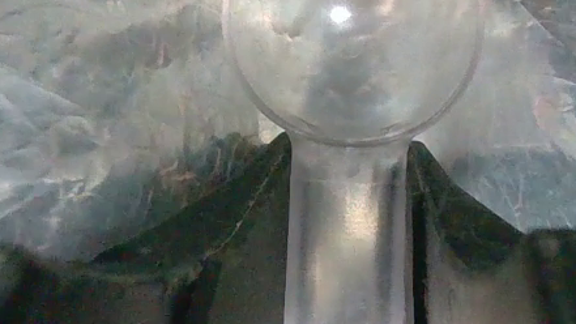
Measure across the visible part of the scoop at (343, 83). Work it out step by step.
Physical span ≈ 5.3 cm
Opposite edges: (243, 83), (466, 83)
Apparent span = 466 - 243 = 223 px
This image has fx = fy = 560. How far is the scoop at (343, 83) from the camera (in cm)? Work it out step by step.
Distance = focal length · physical span / apparent span = 560 · 5.3 / 223 = 13.3 cm
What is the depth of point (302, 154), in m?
0.132
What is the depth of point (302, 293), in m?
0.127
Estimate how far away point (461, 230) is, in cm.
8.3
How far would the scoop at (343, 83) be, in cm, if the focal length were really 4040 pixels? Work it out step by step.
Distance = focal length · physical span / apparent span = 4040 · 5.3 / 223 = 96.0 cm
